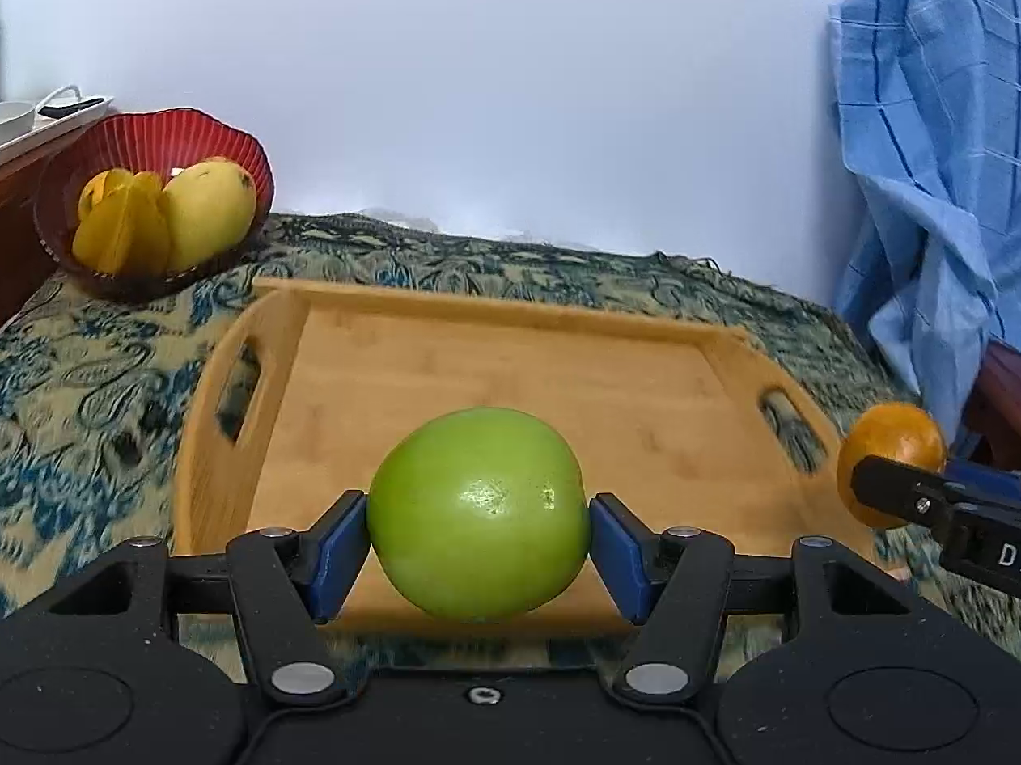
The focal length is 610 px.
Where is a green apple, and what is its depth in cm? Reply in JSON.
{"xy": [479, 516], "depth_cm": 12.9}
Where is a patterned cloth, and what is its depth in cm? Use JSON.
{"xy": [2, 431], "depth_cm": 28.0}
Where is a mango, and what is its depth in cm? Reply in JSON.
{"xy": [209, 202], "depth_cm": 41.6}
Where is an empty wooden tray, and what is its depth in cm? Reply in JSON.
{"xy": [487, 382], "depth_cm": 37.7}
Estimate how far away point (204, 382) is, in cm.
27.8
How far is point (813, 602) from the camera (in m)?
0.07
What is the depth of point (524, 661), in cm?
23.2
